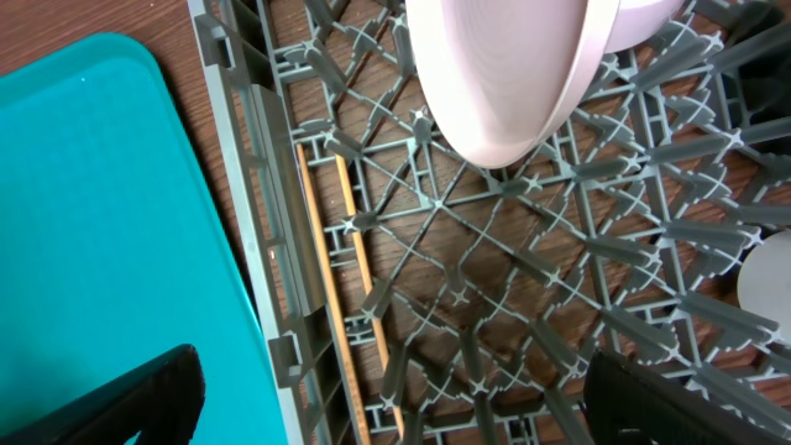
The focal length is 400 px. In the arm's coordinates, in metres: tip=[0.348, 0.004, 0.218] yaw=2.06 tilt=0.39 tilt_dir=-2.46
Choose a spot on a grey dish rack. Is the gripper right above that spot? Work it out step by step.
Grey dish rack: pixel (247, 100)
Spot straight below the gripper: (415, 253)
Error right in the picture ≈ -0.107 m
Error up in the picture ≈ 0.105 m
Picture right, in the arm's axes = (cos(yaw), sin(yaw)) = (cos(2.06), sin(2.06)) = (-0.470, 0.883)
Picture up, in the arm's axes = (-sin(yaw), cos(yaw)) = (-0.883, -0.470)
Move = error right · picture right + error up · picture up = -0.107 · (-0.470, 0.883) + 0.105 · (-0.883, -0.470) = (-0.042, -0.144) m
New position = tip + move = (0.348, 0.004) + (-0.042, -0.144) = (0.306, -0.140) m
Length of the move = √((-0.042)² + (-0.144)²) = 0.150 m
Lined up (within 0.02 m)? 0.150 ≥ 0.02, so no
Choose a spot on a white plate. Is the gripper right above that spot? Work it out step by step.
White plate: pixel (519, 62)
Spot straight below the gripper: (415, 253)
Error right in the picture ≈ 0.051 m
Error up in the picture ≈ 0.104 m
Picture right, in the arm's axes = (cos(yaw), sin(yaw)) = (cos(2.06), sin(2.06)) = (-0.470, 0.883)
Picture up, in the arm's axes = (-sin(yaw), cos(yaw)) = (-0.883, -0.470)
Move = error right · picture right + error up · picture up = 0.051 · (-0.470, 0.883) + 0.104 · (-0.883, -0.470) = (-0.116, -0.004) m
New position = tip + move = (0.348, 0.004) + (-0.116, -0.004) = (0.232, 0.000) m
Length of the move = √((-0.116)² + (-0.004)²) = 0.116 m
Lined up (within 0.02 m)? 0.116 ≥ 0.02, so no
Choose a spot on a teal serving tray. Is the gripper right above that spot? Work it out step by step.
Teal serving tray: pixel (111, 223)
Spot straight below the gripper: (415, 253)
Error right in the picture ≈ -0.263 m
Error up in the picture ≈ 0.020 m
Picture right, in the arm's axes = (cos(yaw), sin(yaw)) = (cos(2.06), sin(2.06)) = (-0.470, 0.883)
Picture up, in the arm's axes = (-sin(yaw), cos(yaw)) = (-0.883, -0.470)
Move = error right · picture right + error up · picture up = -0.263 · (-0.470, 0.883) + 0.020 · (-0.883, -0.470) = (0.106, -0.242) m
New position = tip + move = (0.348, 0.004) + (0.106, -0.242) = (0.454, -0.238) m
Length of the move = √(0.106² + (-0.242)²) = 0.264 m
Lined up (within 0.02 m)? 0.264 ≥ 0.02, so no
